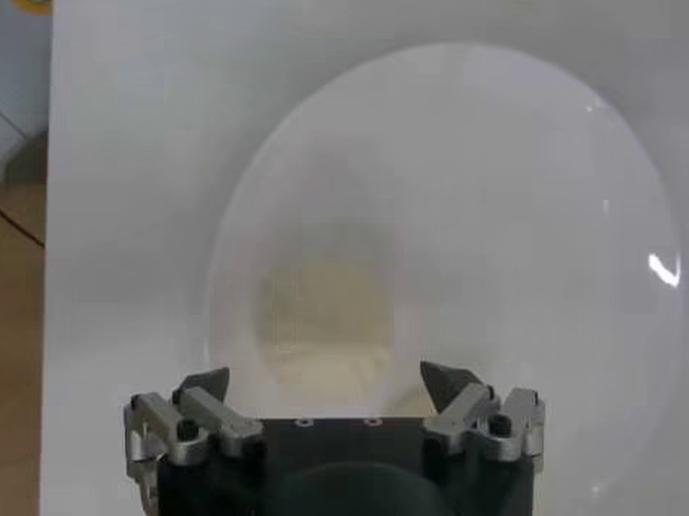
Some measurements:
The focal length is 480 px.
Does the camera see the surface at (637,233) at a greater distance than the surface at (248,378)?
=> yes
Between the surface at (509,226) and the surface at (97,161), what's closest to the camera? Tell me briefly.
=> The surface at (97,161) is in front.
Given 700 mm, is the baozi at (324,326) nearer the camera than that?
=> yes
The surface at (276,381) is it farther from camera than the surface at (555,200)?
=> no
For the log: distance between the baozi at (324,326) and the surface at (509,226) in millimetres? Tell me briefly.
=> Just about 136 mm.
